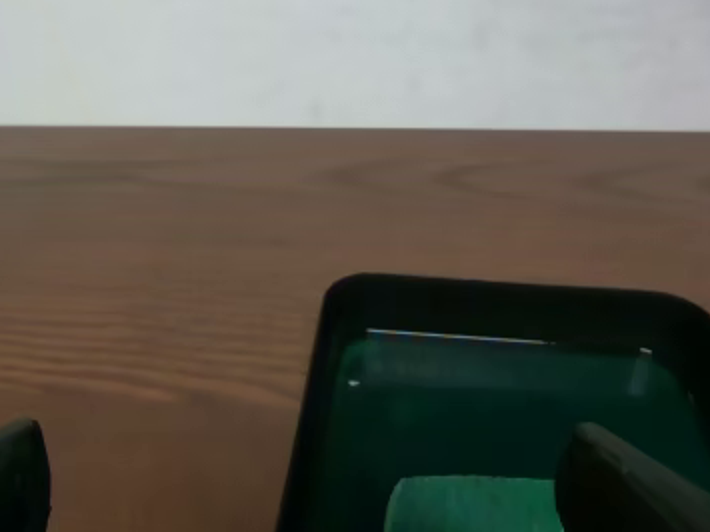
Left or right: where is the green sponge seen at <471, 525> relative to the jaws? right
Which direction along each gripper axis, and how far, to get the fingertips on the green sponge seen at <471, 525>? 2.3 inches right, then 4.8 inches down, then 3.4 inches forward
